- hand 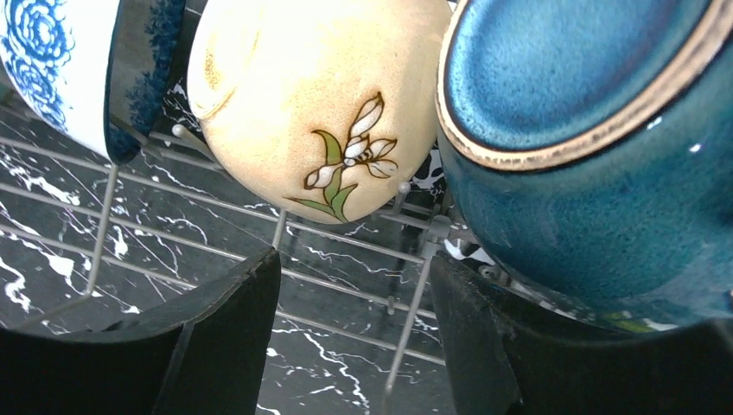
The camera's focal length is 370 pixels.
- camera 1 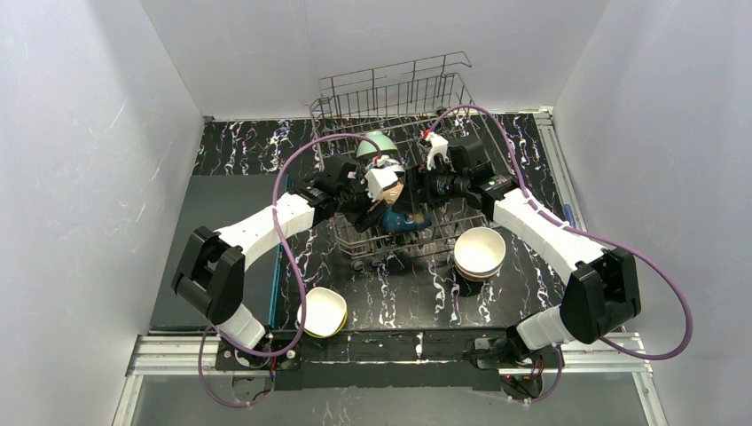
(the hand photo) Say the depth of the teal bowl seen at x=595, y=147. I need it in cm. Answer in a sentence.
The distance between the lens and the teal bowl seen at x=595, y=147 is 6.3 centimetres.

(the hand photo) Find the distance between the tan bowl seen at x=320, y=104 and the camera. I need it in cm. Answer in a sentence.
The tan bowl seen at x=320, y=104 appears at a camera distance of 11.8 centimetres.

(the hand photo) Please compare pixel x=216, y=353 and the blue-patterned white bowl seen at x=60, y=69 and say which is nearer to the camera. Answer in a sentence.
Between pixel x=216, y=353 and the blue-patterned white bowl seen at x=60, y=69, the lens is nearest to pixel x=216, y=353.

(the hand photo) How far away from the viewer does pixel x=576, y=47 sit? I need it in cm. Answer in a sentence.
Pixel x=576, y=47 is at a depth of 6.6 centimetres.

